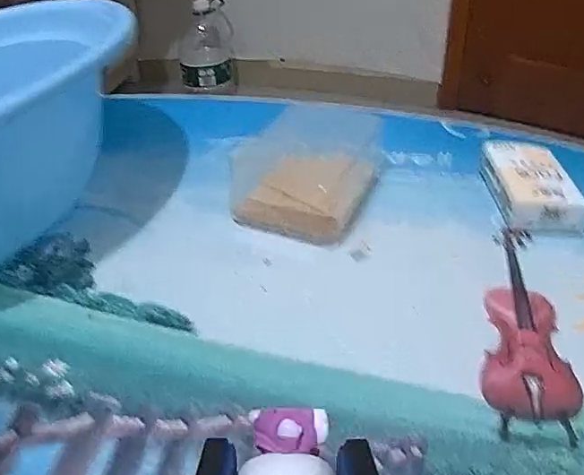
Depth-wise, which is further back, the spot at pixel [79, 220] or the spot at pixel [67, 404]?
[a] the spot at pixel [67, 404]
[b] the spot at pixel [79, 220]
b
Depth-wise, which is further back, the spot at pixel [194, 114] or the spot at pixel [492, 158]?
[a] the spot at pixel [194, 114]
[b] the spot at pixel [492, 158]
a
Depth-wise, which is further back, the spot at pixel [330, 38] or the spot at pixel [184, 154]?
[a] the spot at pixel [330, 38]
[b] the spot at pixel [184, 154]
a
